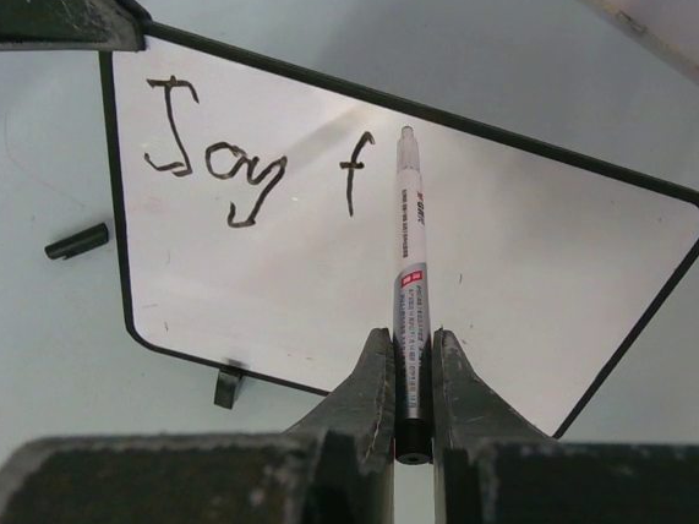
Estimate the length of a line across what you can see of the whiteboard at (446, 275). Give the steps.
Actual size ≈ 30.6 cm
Edges: (111, 173), (636, 334)
Size in pixels = √((636 - 111)² + (334 - 173)²) = 549 px
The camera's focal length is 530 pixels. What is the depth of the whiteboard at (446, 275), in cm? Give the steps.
Depth = focal length · actual size / size in pixels = 530 · 30.6 / 549 = 29.5 cm
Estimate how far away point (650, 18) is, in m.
0.49
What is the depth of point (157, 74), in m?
0.24
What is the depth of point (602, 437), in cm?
39.8
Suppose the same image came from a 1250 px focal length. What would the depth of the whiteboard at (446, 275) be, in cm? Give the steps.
Depth = focal length · actual size / size in pixels = 1250 · 30.6 / 549 = 69.7 cm
